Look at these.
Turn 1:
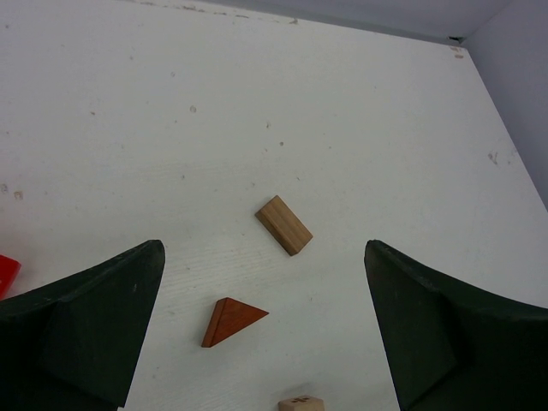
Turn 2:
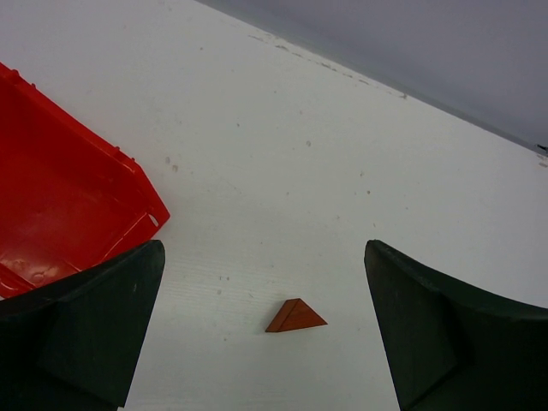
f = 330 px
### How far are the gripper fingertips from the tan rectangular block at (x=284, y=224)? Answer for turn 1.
203mm

